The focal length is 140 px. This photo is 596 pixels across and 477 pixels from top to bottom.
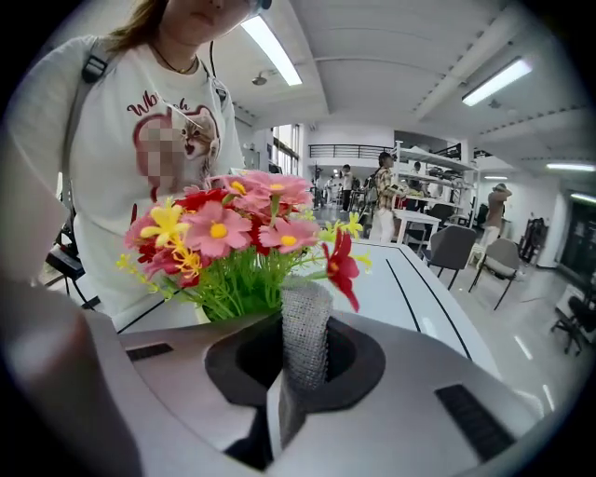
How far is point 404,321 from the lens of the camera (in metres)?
0.18

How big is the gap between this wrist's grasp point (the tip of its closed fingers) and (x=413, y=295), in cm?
28.0

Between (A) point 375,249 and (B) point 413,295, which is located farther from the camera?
(A) point 375,249

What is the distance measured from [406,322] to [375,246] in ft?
1.09

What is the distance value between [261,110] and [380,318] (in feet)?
13.48

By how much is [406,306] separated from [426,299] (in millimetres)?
60

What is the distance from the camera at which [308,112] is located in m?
2.73

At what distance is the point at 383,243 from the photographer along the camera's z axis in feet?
1.64

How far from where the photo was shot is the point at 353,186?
4230 millimetres

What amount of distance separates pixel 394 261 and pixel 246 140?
13.075 ft

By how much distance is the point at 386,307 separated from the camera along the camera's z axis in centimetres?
21.5

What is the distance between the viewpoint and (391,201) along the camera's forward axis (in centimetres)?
176.7

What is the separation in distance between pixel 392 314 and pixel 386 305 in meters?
0.02

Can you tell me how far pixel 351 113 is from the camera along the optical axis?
2.61m

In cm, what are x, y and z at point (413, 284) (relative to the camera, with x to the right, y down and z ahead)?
(26.0, 11.2, 26.4)

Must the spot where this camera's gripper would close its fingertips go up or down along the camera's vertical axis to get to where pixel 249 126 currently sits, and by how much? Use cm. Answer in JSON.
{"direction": "up", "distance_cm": 289.8}

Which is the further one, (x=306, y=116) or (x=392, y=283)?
(x=306, y=116)

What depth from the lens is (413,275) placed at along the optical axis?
297 millimetres

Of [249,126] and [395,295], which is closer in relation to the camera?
[395,295]

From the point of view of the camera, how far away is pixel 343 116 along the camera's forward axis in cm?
280.8

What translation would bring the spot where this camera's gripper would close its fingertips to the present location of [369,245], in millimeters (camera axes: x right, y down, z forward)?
(260, -19, 378)

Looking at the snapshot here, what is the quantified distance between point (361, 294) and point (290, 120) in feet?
13.92

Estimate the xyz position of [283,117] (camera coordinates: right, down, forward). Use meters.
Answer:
(-0.431, -3.043, 2.969)

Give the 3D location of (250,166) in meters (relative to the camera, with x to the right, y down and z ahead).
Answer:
(-1.109, -1.546, 2.818)

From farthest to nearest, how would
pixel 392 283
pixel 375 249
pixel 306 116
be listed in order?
pixel 306 116 > pixel 375 249 > pixel 392 283

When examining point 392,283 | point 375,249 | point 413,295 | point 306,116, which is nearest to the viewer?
point 413,295
